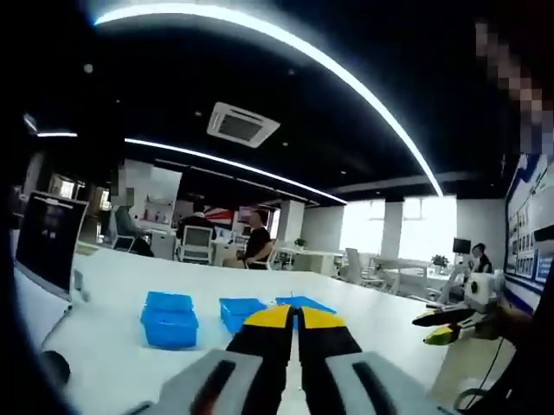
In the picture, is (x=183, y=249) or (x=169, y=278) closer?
(x=169, y=278)

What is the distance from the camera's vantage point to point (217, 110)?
184.5 centimetres

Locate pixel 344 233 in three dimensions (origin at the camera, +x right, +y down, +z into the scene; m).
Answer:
(1.661, 0.299, 5.405)

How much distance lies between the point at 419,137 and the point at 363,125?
915 millimetres

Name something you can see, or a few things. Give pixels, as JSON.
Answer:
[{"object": "white table", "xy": [104, 354]}]

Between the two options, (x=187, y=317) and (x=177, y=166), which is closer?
(x=187, y=317)

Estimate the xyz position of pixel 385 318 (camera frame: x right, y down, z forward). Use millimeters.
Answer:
(353, 347, 539)

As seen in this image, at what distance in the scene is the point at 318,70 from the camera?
52.03 inches

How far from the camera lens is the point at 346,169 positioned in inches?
140.92

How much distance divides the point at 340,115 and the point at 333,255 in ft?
10.84

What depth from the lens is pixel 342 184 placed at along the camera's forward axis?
451.7cm

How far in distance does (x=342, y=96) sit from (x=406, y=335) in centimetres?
221.3

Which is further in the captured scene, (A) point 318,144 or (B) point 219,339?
(A) point 318,144

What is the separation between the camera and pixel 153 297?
0.34 m

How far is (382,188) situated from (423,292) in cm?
298.5

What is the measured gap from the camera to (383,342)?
1.201 ft

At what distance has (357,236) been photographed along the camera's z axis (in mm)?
5113

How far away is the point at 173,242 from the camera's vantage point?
8.526 ft
